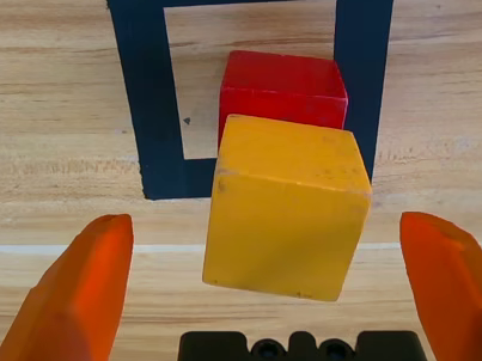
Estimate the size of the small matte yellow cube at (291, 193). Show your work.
Physical size: about 5.0 cm
Edge pixels: (277, 292), (301, 124)
Apparent size = sqrt((301 - 277)^2 + (292 - 124)^2) = 170 px
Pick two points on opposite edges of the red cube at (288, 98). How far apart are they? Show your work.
Physical size: about 3.9 cm
Edge pixels: (220, 95), (346, 102)
Apparent size = sqrt((346 - 220)^2 + (102 - 95)^2) = 126 px
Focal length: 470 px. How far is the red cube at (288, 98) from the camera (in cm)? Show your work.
Distance = focal length * physical size / apparent size = 470 * 3.9 / 126 = 14.5 cm
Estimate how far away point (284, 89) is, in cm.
14.7
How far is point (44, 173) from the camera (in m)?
0.21
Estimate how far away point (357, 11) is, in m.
0.17
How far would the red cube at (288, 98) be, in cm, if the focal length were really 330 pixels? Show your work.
Distance = focal length * physical size / apparent size = 330 * 3.9 / 126 = 10.2 cm
